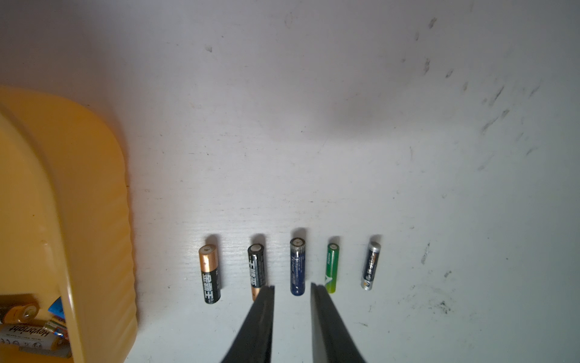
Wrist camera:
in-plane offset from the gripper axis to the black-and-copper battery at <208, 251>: 6.7 cm left, then 3.6 cm down
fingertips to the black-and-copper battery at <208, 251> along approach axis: 6.2 cm
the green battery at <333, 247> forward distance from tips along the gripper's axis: 7.0 cm
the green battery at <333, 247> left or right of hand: right
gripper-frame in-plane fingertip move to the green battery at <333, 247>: 3.7 cm right, then 3.8 cm down
